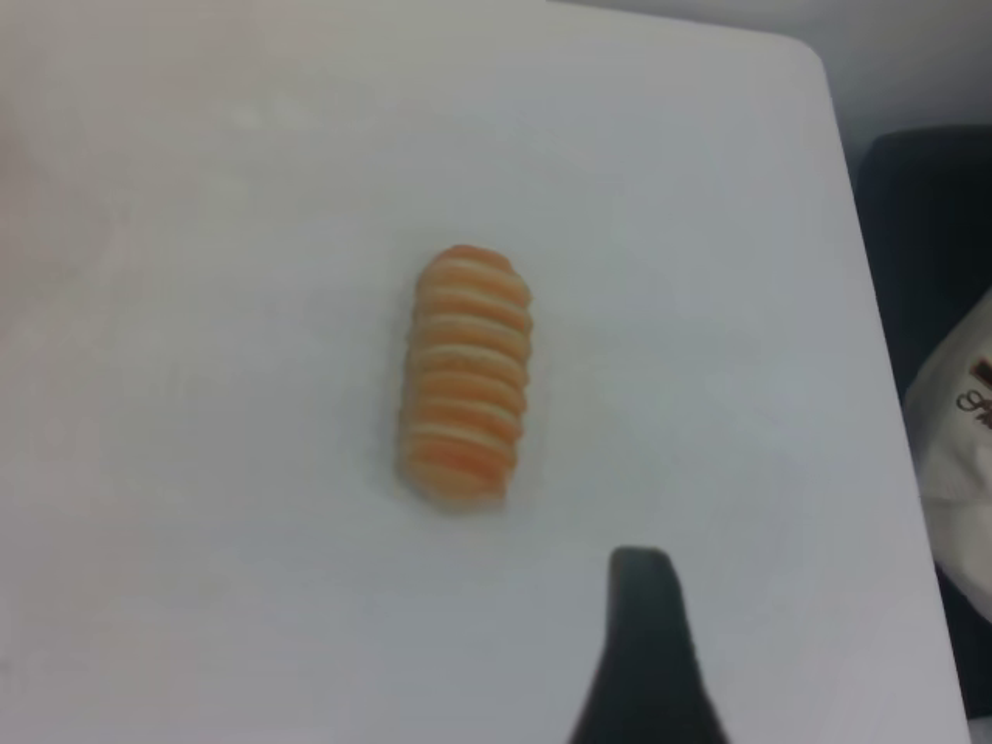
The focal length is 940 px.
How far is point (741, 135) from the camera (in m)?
0.629
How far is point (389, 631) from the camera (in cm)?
43.0
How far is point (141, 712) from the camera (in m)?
0.397
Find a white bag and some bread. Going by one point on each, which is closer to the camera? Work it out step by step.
White bag: pixel (949, 399), depth ≈ 65.0 cm
Bread: pixel (470, 337), depth ≈ 46.7 cm
Depths: 46.7 < 65.0
Closer: bread
